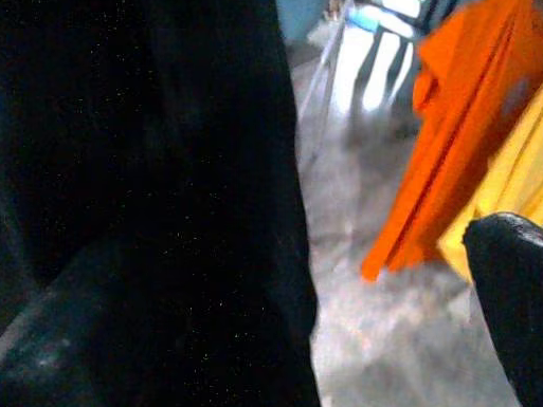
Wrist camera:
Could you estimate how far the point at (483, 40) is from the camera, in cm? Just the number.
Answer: 67.8
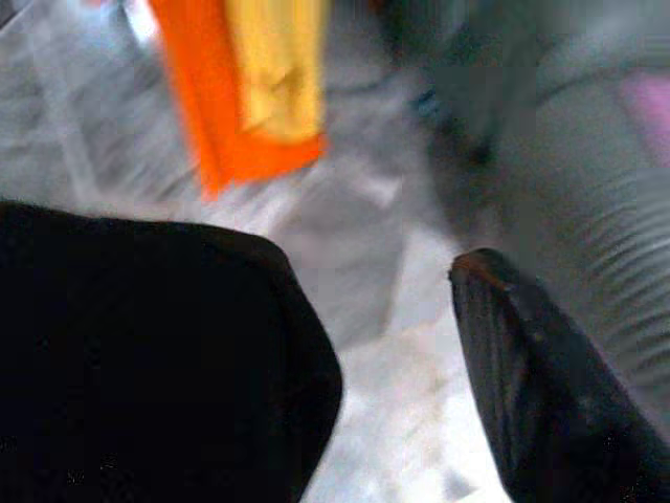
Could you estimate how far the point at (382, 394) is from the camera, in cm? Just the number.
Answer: 80.4
